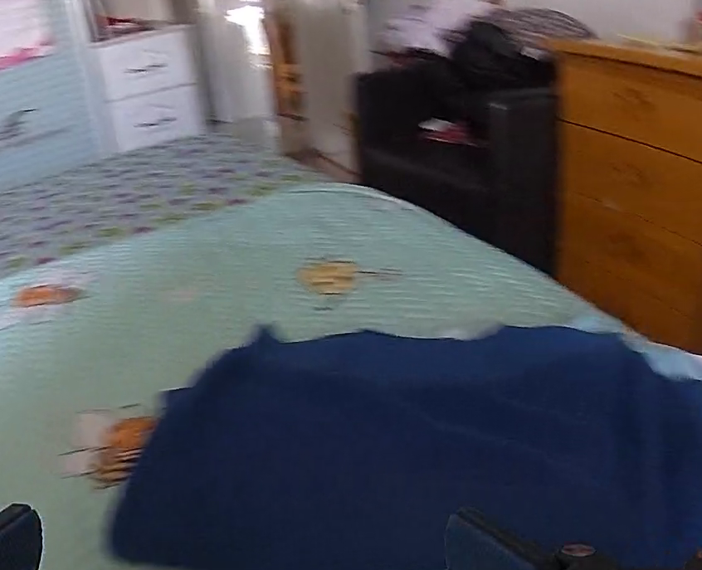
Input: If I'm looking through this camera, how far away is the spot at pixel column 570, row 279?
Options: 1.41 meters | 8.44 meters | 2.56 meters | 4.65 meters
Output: 1.41 meters
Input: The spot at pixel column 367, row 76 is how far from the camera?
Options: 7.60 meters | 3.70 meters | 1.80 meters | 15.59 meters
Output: 1.80 meters
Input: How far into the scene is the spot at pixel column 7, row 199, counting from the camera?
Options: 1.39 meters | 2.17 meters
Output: 1.39 meters
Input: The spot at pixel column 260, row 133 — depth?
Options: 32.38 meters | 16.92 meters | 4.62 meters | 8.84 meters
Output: 4.62 meters
